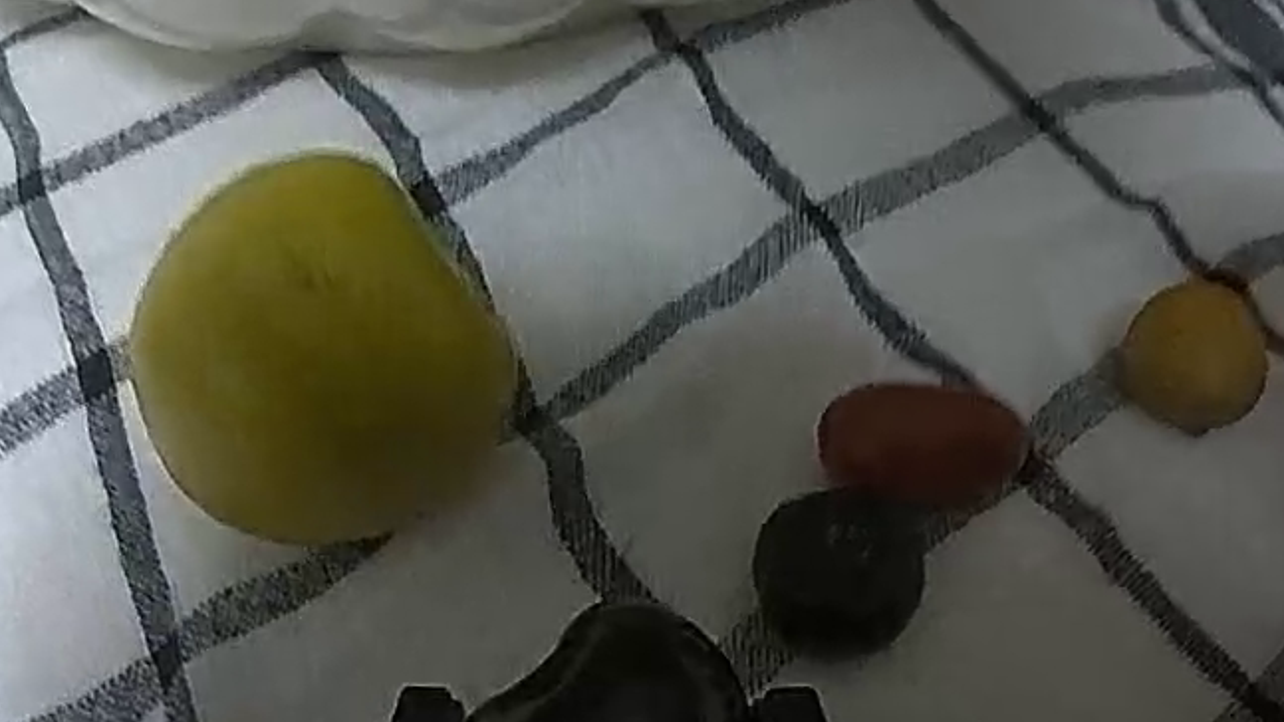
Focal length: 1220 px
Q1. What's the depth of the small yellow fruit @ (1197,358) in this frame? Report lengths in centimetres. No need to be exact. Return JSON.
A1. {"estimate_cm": 17}

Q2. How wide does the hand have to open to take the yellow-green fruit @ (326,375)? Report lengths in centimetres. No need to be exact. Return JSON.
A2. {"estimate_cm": 4}

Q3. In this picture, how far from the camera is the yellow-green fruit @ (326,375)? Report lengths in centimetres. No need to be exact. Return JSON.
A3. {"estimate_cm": 13}

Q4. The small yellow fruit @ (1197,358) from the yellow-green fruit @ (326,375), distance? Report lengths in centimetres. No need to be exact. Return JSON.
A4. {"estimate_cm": 12}

